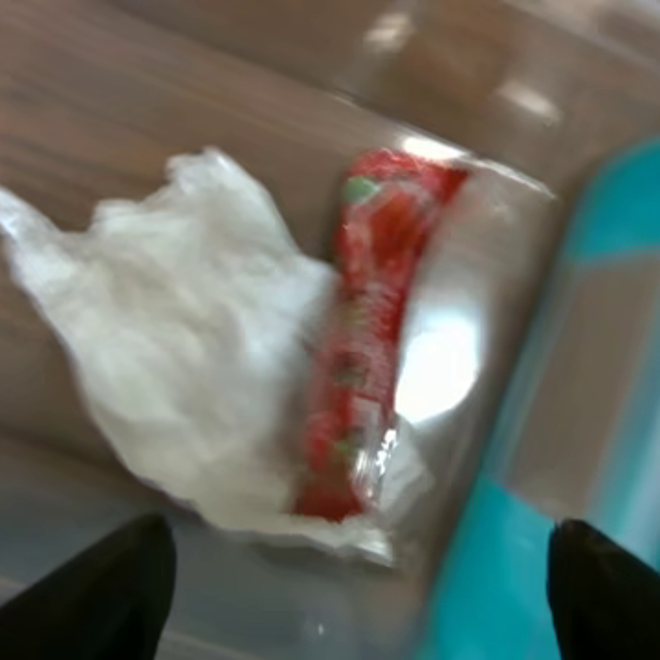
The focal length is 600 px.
Prompt: An arrow drawn on the photo from the white tissue to the red wrapper points which way horizontally, right or left?
Response: Right.

Prompt: Swinging the camera left or right: which one points it more at the teal tray at (492, 613)?
Response: Right.

Prompt: If the red wrapper and the white tissue swapped places, which one would move leftward in the picture, the red wrapper or the white tissue?
Response: The red wrapper.

Prompt: Suppose you tipped the photo onto its side so its top edge faced right. Which of the red wrapper or the white tissue would sit nearer the left edge?
Response: The white tissue.

Prompt: Sliding the camera sideways to get the teal tray at (492, 613) out of the shot quickest, which way should it move, right or left?
Response: Left.

Prompt: Viewed upside down, would the red wrapper look lower in the photo than the white tissue?
Response: Yes.

